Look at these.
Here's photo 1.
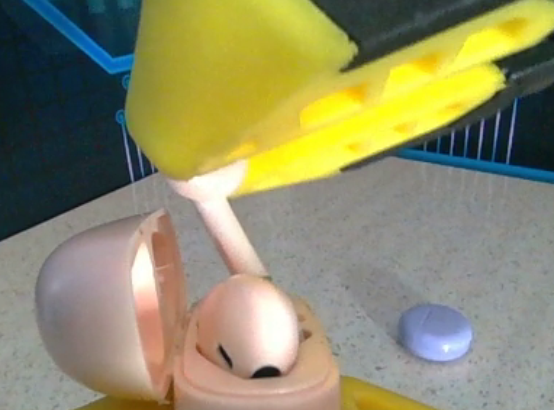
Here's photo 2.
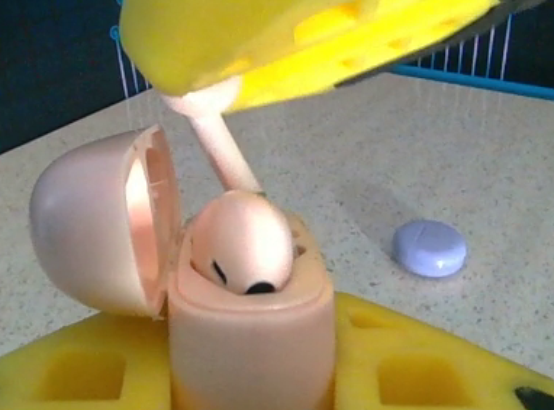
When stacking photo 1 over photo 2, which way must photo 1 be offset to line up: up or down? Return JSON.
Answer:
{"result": "up"}
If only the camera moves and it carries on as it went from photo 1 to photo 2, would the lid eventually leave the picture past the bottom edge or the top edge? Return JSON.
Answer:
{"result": "the top edge"}
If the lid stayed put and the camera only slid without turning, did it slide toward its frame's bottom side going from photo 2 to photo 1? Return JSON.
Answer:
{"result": "no"}
